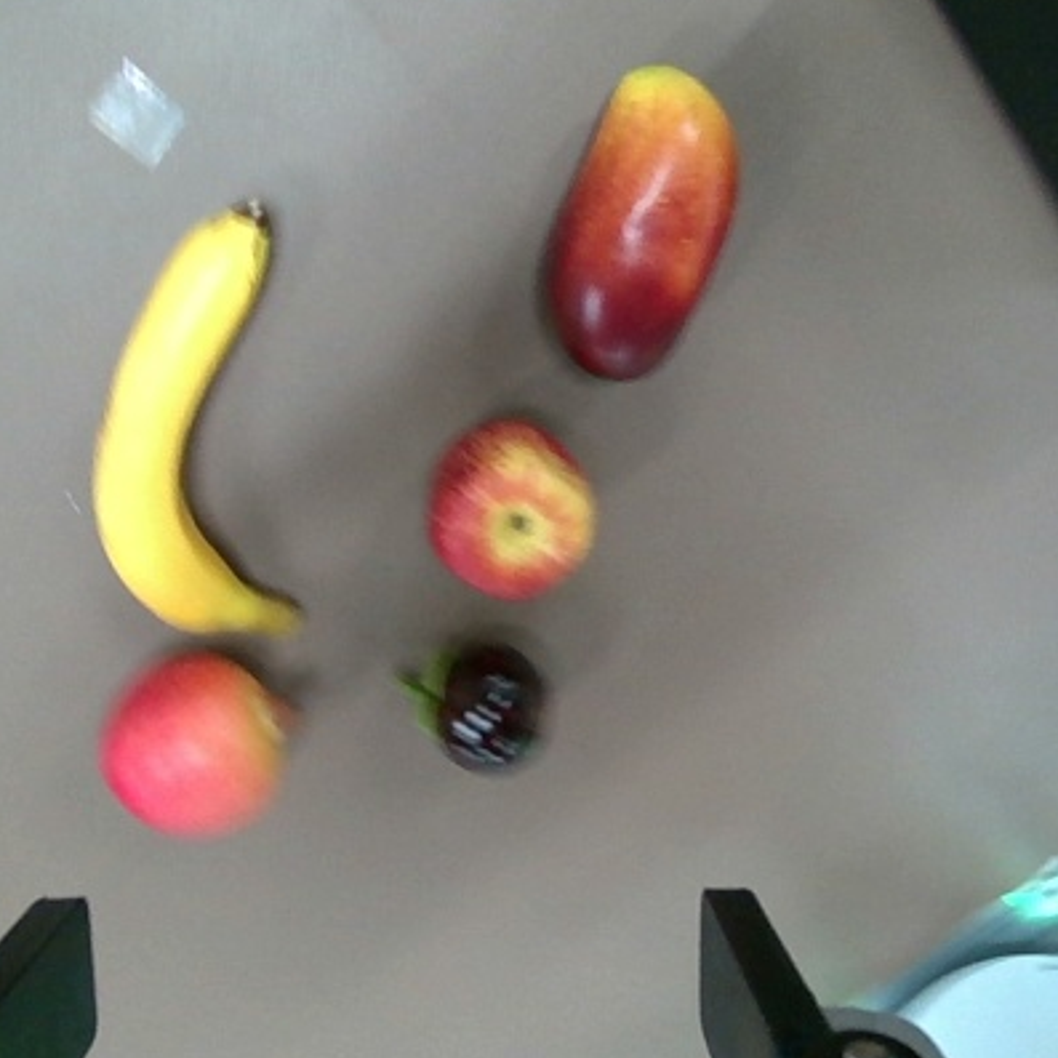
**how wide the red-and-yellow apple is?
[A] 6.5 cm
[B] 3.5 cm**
[A]

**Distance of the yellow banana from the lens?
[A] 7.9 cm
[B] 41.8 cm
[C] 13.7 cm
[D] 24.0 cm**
[B]

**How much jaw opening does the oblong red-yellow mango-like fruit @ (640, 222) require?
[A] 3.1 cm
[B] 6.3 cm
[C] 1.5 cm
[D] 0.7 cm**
[B]

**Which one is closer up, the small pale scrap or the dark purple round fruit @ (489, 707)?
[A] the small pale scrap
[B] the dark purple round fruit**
[A]

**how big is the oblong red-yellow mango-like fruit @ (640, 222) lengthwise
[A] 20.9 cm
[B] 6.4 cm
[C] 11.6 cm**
[C]

